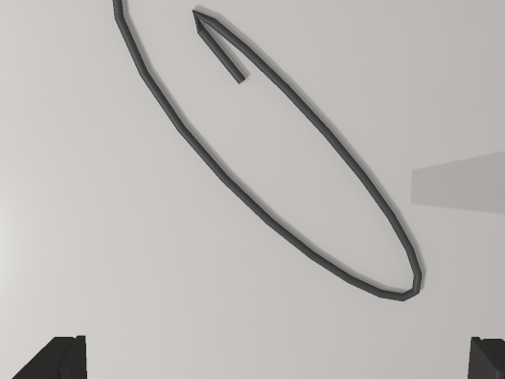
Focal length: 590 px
If the end effector should aim straight at the spot at pixel [333, 194], what in-plane move is needed?
Answer: 3.6 cm to the right / 0.2 cm up
The spot at pixel [333, 194]: still ahead of the fingertips after they advance 20 cm in the direction they face? Answer yes or no.
Answer: no
